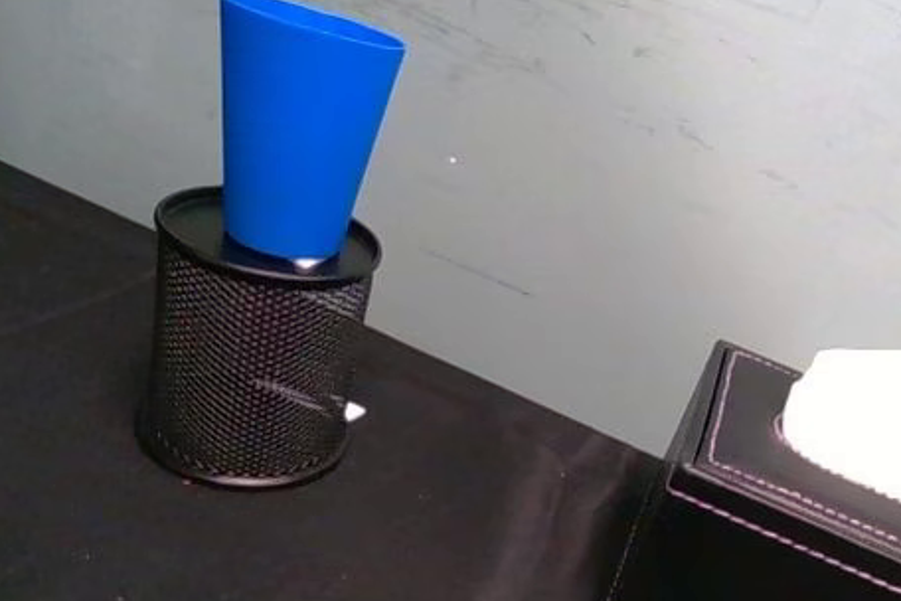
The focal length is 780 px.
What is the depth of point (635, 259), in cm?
67.1
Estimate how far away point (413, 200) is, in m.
0.72
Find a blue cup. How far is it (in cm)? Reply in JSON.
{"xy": [305, 74], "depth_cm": 24.9}
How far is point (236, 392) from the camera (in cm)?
29.0
